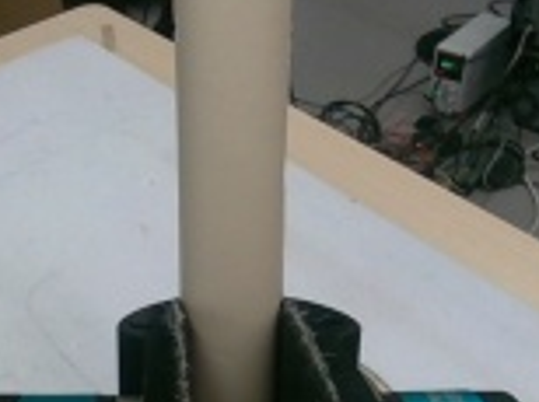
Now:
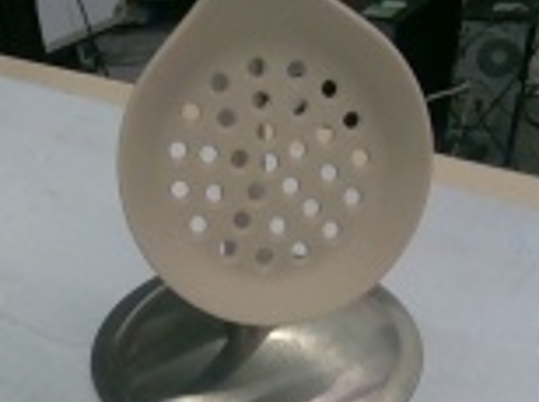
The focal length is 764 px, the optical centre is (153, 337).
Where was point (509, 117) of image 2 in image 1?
out of view
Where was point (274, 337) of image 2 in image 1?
out of view
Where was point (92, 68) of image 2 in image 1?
out of view
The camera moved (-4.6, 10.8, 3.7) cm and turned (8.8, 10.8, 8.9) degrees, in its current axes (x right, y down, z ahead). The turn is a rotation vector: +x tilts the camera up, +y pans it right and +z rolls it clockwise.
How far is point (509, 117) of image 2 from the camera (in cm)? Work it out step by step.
Match in image 1: out of view, so can't triangulate
Depth ≈ 161.8 cm
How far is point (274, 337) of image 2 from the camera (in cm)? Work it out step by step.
Match in image 1: out of view, so can't triangulate
Depth ≈ 34.0 cm
